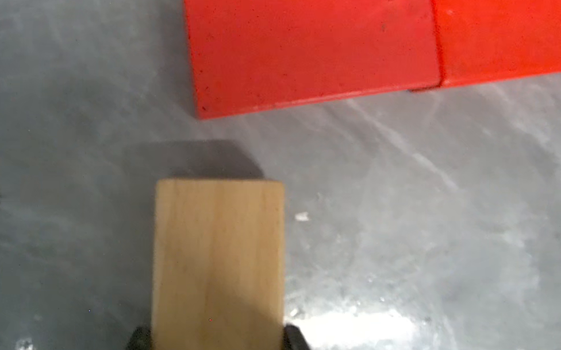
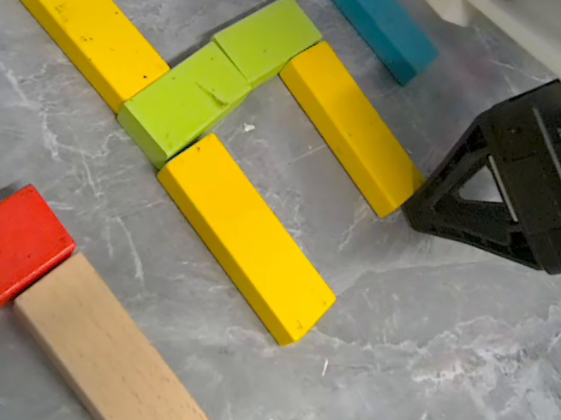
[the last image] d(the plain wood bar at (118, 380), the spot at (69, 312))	2.9 cm
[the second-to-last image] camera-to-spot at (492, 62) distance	10.4 cm
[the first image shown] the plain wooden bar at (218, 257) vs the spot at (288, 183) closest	the plain wooden bar at (218, 257)
